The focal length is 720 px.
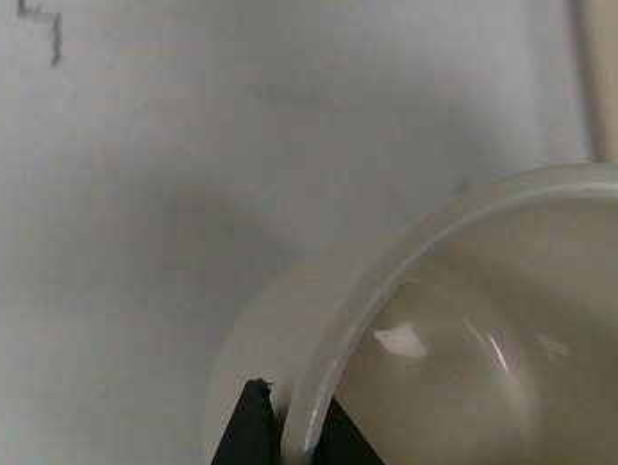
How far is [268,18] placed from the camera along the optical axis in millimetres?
243

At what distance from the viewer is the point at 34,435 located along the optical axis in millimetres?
199

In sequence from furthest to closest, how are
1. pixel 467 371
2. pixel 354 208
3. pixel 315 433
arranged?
pixel 354 208
pixel 467 371
pixel 315 433

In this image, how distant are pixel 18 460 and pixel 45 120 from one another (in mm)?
106

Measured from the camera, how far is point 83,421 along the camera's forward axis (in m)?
0.202

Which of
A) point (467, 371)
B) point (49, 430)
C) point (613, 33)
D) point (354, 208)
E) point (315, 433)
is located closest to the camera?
point (315, 433)

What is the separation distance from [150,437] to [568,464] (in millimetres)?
110

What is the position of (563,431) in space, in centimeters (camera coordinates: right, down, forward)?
(5.6, 4.4, 16.7)

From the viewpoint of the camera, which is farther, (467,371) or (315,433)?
(467,371)

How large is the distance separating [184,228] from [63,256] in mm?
39

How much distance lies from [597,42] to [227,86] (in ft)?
0.405

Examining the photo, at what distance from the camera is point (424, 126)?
23.9 centimetres

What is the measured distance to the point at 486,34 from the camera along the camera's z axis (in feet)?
0.821

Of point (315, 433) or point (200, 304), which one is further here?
point (200, 304)

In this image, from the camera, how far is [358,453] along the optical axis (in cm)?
8.4

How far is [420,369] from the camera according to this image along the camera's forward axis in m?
0.179

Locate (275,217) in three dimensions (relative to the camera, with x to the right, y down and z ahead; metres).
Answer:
(-0.011, -0.005, 0.225)

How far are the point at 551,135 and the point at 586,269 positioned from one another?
0.387ft

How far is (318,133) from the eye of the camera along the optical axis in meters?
0.234

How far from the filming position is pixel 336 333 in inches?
3.41

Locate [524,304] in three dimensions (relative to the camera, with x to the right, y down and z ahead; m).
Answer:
(0.046, 0.016, 0.163)

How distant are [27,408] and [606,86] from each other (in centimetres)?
20.9

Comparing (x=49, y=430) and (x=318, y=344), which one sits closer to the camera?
(x=318, y=344)
